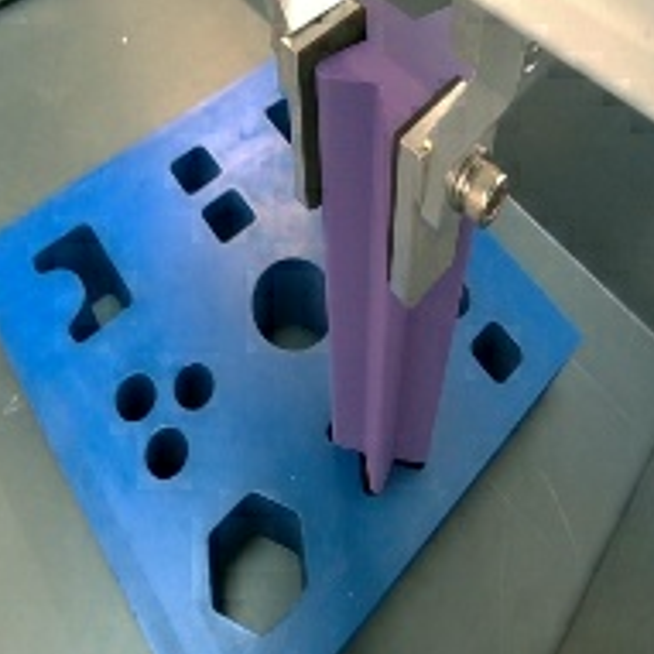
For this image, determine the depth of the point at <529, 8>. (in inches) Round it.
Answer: 3 inches or so.
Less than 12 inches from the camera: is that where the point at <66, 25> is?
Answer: nope
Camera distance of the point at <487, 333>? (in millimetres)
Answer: Approximately 282 millimetres.
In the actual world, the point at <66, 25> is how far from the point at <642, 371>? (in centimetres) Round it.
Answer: 46 centimetres or so.
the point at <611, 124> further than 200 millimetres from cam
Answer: yep
